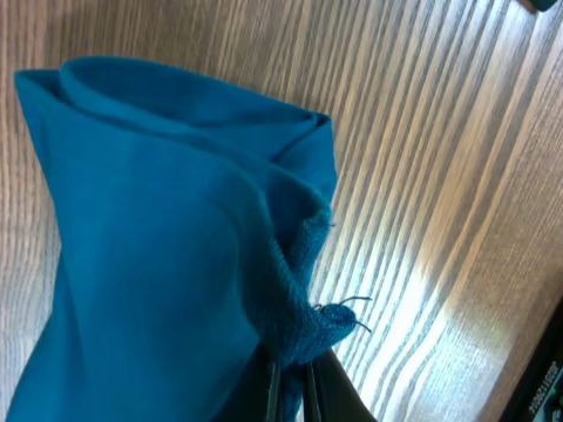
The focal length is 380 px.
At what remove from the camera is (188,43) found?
0.192 meters

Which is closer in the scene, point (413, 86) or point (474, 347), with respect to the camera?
point (413, 86)

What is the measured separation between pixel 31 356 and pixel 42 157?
0.133 metres

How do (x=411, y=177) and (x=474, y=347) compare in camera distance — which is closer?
(x=411, y=177)

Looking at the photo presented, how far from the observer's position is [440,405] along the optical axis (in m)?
0.293

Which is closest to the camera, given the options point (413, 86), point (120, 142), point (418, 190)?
point (120, 142)

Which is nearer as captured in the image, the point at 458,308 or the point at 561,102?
the point at 561,102

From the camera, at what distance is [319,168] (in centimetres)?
21.0

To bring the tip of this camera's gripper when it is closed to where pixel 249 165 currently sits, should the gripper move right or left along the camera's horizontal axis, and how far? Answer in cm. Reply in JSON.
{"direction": "left", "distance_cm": 2.0}

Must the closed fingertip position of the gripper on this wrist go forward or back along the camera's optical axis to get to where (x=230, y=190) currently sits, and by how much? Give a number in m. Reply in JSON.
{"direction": "forward", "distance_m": 0.094}

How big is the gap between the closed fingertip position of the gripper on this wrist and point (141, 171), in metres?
0.129

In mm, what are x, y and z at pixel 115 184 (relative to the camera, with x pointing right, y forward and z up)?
(-81, 189, 13)

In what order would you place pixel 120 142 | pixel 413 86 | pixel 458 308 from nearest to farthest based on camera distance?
pixel 120 142
pixel 413 86
pixel 458 308

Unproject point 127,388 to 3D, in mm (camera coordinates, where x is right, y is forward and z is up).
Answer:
(-89, 224, -103)

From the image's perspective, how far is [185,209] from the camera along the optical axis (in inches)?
7.69

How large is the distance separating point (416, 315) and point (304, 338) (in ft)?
0.665

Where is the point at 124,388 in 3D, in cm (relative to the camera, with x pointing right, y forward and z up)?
(-9.1, 22.4, -10.3)

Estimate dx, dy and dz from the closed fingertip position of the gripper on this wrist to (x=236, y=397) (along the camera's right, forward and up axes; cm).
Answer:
(-1.2, -3.3, 0.4)

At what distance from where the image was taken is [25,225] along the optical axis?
219mm

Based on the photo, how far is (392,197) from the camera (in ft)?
0.749

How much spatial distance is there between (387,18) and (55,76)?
0.167 m

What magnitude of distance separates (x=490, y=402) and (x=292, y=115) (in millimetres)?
279

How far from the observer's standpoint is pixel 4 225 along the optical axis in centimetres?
21.8

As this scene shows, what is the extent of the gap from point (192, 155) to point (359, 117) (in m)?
0.093

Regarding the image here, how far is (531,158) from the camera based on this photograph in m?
0.226

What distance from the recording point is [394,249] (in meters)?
0.241

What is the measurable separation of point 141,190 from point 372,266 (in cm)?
14.6
